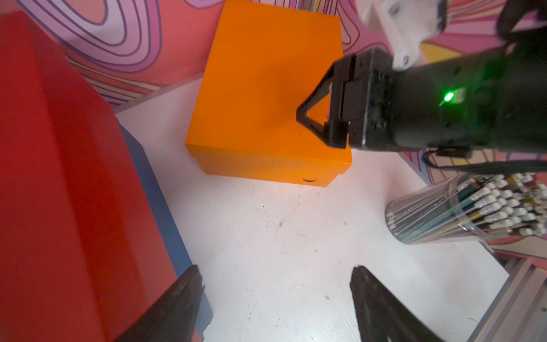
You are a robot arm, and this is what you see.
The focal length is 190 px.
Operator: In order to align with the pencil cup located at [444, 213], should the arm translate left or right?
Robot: Right for the pencil cup located at [444, 213].
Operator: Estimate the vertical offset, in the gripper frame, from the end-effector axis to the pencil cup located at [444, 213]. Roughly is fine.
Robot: Move 9 centimetres down.
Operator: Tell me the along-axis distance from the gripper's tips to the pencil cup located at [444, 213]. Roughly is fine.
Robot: 15 centimetres or so.
